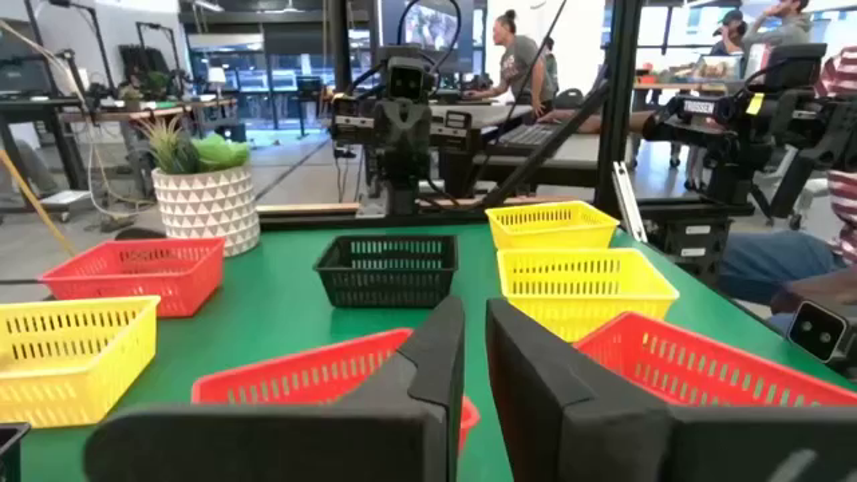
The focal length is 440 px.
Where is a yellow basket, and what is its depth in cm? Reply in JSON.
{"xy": [75, 343], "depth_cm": 38.6}
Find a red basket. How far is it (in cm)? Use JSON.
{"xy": [170, 259], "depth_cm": 53.4}
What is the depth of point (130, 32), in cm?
455.3
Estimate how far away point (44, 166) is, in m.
3.791
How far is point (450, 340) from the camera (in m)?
0.080
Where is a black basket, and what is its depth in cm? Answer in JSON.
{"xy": [384, 272], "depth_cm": 46.3}
